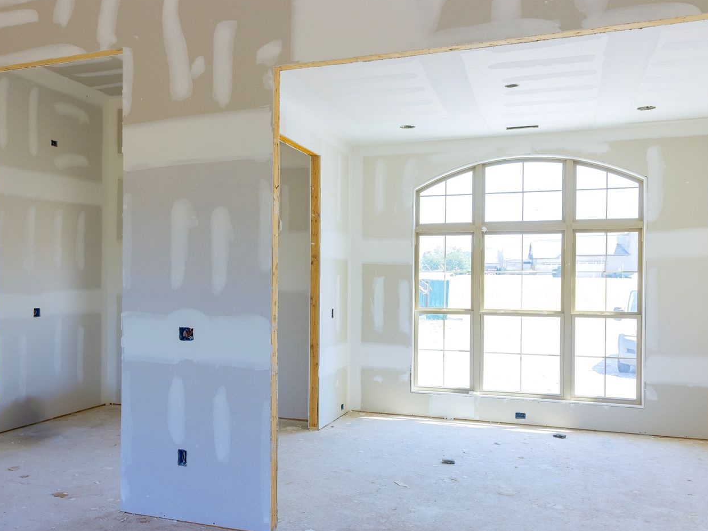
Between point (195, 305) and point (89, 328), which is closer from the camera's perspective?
point (195, 305)

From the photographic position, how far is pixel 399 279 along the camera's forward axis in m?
6.74

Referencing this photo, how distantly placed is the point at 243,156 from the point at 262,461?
165cm

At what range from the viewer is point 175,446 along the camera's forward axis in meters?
3.47

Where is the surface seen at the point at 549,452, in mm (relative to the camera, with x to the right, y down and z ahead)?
(1589, 1539, 5475)

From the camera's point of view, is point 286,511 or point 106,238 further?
point 106,238

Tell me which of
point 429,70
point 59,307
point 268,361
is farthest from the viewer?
point 59,307

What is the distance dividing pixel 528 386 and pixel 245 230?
421 cm

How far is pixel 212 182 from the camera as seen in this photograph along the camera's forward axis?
3442 mm

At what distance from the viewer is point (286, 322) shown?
6.21 m

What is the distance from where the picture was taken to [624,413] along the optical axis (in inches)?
247

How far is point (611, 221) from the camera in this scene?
253 inches

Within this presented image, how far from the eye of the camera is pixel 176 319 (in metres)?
3.49

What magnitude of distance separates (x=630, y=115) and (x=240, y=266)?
408cm

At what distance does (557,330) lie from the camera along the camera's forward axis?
6.58 meters

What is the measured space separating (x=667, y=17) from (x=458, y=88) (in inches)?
78.5

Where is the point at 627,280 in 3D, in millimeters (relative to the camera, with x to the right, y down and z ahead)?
(2602, 136, 6422)

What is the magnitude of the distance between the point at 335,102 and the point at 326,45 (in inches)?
74.0

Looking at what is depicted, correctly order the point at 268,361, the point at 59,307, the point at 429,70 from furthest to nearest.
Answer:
the point at 59,307 > the point at 429,70 > the point at 268,361

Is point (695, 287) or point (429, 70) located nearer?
point (429, 70)

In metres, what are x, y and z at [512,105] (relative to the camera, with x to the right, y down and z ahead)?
(1.27, -1.31, 5.27)

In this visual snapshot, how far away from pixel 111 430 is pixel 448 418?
10.8 feet

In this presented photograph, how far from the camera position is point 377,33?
10.3 feet
